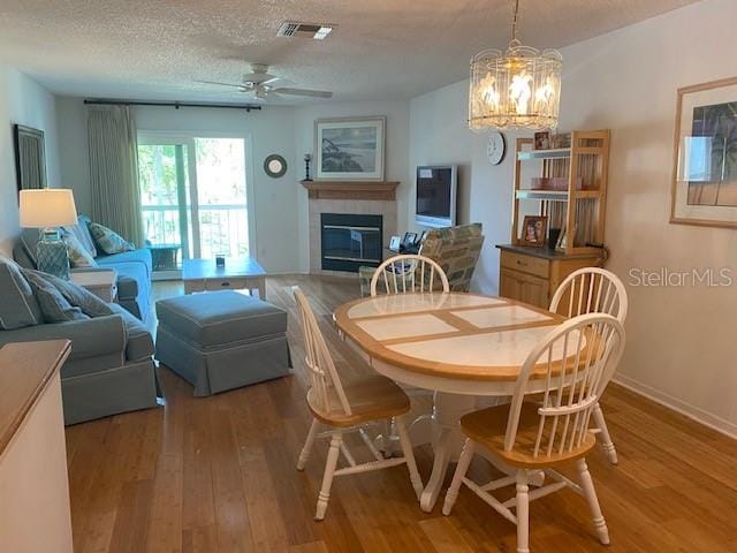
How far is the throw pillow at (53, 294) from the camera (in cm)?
310.9
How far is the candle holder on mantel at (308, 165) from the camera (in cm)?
794.5
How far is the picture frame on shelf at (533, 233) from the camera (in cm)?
427.7
